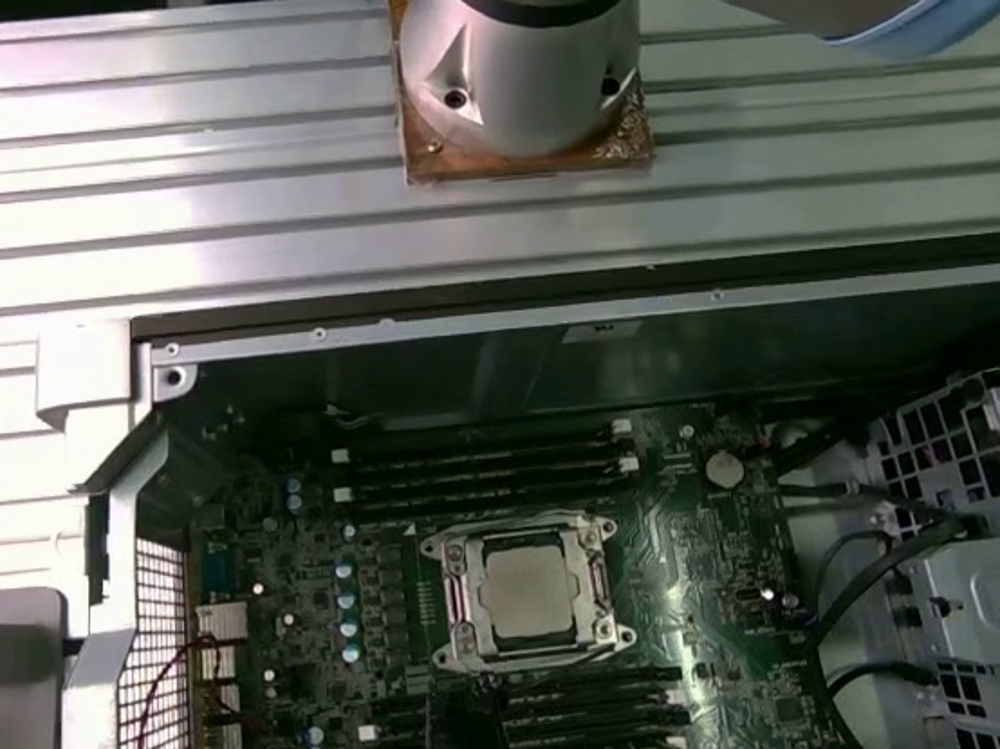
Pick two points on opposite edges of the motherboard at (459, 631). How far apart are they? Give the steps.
Actual size ≈ 30.1 cm
Edges: (205, 639), (806, 622)
Size in pixels = √((806 − 205)² + (639 − 622)²) = 601 px
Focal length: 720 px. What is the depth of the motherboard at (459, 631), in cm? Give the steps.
Depth = focal length × actual size ÷ size in pixels = 720 × 30.1 ÷ 601 = 36.1 cm
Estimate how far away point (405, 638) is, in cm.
36.0
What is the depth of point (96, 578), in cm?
24.0
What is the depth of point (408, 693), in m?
0.355
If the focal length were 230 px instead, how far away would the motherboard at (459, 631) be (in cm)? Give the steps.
Depth = focal length × actual size ÷ size in pixels = 230 × 30.1 ÷ 601 = 11.5 cm
